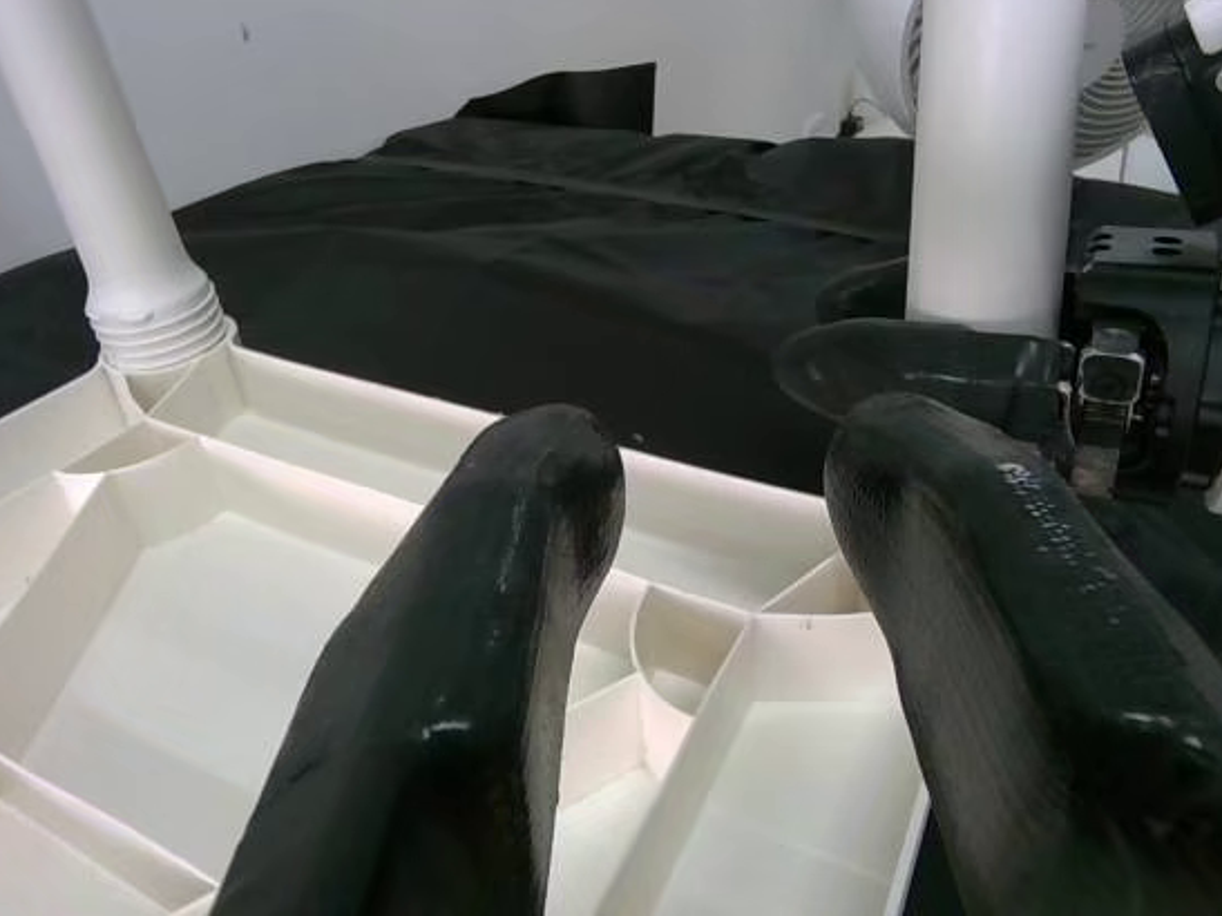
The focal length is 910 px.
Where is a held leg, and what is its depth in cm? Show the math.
Position in the image: (1004, 68)
Edge pixels: (917, 79), (1078, 90)
Apparent size = √((1078 − 917)² + (90 − 79)²) = 161 px
Physical size ≈ 3.8 cm
Distance = focal length × physical size ÷ apparent size = 910 × 3.8 ÷ 161 = 21.5 cm
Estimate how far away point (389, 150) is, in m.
0.744
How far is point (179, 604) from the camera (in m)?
0.301
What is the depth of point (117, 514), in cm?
31.5
